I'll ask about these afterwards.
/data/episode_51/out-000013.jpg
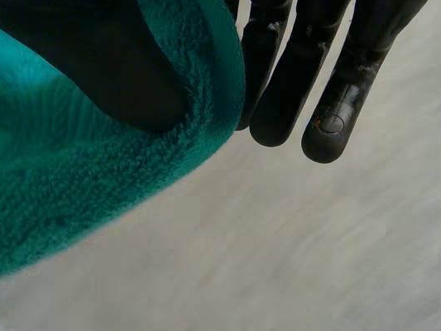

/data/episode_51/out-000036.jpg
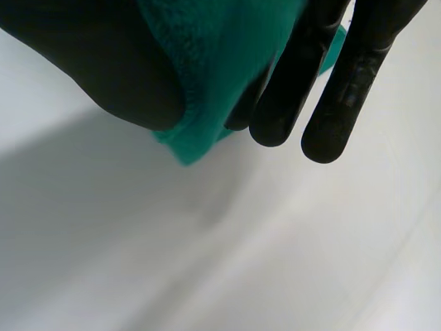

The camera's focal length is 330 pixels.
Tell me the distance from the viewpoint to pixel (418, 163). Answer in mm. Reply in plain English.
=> I'd say 353 mm.
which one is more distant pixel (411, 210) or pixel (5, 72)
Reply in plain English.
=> Pixel (411, 210) is farther.
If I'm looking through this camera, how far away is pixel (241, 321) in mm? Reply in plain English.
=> Roughly 198 mm.
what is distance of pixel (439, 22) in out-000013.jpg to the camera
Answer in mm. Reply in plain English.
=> Maybe 505 mm.
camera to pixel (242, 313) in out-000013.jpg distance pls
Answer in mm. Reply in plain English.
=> Somewhere near 551 mm.
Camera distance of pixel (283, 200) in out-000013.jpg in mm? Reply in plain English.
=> Maybe 551 mm.
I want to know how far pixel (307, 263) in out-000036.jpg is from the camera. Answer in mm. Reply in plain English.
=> It's 236 mm away.
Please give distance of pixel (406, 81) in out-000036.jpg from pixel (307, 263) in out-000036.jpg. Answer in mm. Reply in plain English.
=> The distance is about 278 mm.
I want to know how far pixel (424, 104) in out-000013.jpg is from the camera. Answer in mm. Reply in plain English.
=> About 512 mm.
